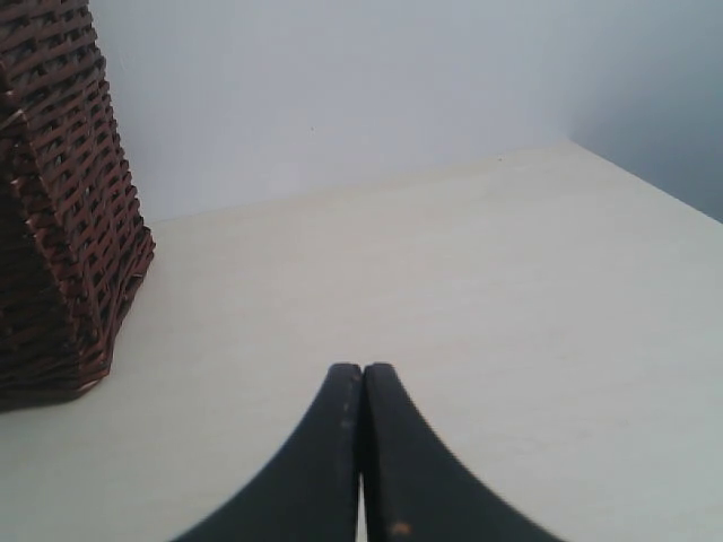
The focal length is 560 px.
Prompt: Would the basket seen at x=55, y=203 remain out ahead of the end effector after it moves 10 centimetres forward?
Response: yes

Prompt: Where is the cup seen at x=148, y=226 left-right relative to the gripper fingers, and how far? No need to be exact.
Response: not found

